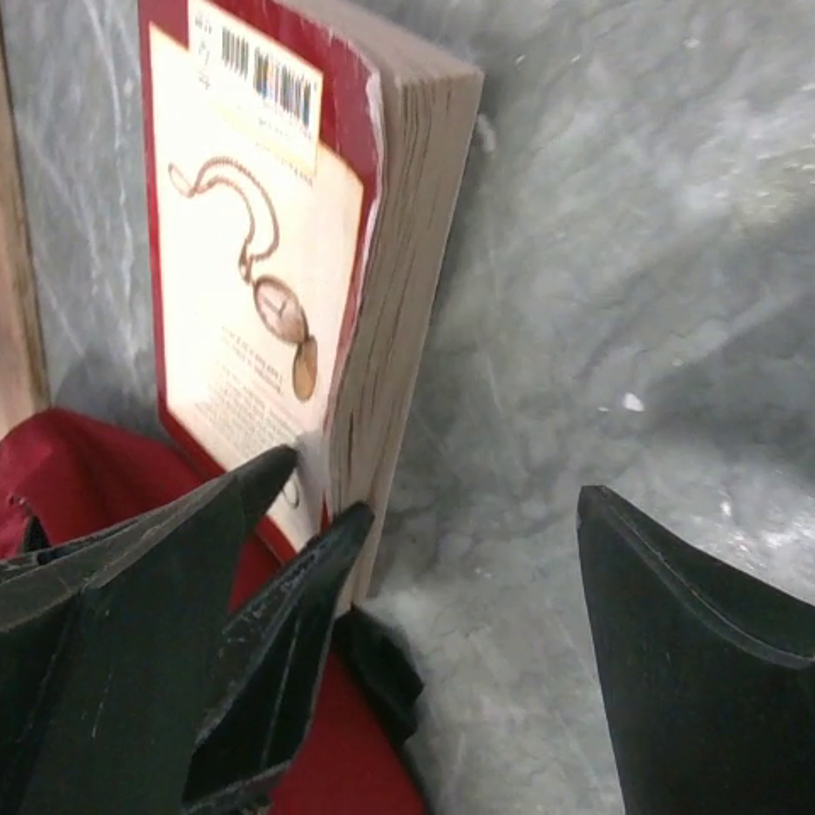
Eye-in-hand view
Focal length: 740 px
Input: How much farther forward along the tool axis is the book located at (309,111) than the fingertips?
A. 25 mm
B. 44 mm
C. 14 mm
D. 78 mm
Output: D.
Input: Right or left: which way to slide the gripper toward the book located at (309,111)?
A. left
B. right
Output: A.
